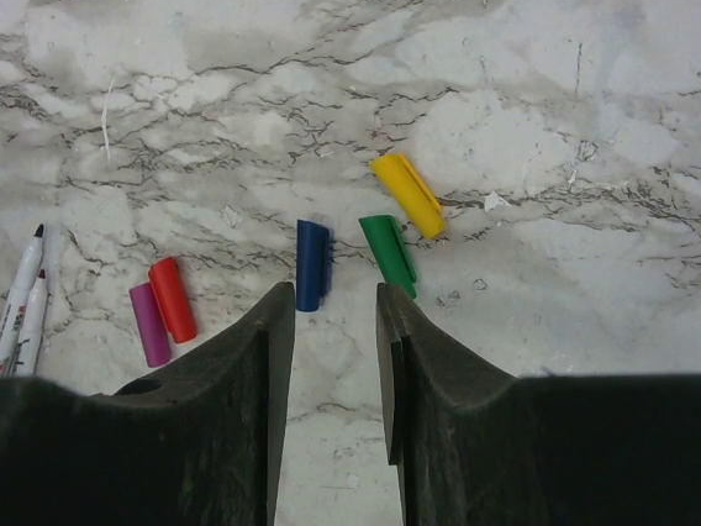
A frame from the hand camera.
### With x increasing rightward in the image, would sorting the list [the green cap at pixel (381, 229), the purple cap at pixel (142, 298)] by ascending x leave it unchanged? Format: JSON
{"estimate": "no"}

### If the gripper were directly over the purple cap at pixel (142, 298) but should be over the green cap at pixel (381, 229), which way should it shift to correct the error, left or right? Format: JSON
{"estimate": "right"}

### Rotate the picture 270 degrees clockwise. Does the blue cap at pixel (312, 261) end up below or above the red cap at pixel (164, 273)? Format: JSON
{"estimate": "above"}

